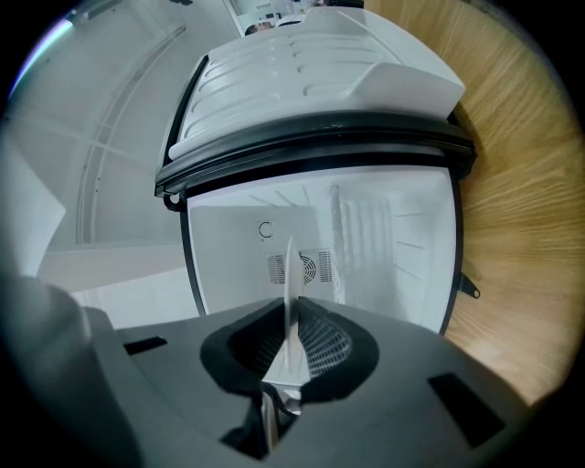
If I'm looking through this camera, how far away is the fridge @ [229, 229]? 0.283 m
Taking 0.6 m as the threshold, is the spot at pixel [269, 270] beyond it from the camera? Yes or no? no
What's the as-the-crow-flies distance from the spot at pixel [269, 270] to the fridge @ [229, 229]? 0.174 m
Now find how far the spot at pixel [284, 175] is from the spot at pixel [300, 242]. 0.231 m
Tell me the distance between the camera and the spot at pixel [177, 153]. 0.136 m
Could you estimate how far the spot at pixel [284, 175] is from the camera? 0.165 m
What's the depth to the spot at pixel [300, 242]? 0.371 m
